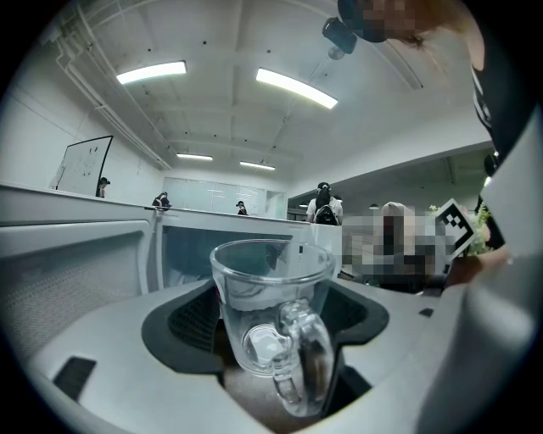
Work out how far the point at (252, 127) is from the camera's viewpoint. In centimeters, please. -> I'd say 342.2cm.
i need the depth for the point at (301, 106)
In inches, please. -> Roughly 95.5in.
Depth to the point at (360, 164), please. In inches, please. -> 92.3in from the camera.
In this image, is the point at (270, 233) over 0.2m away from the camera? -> yes
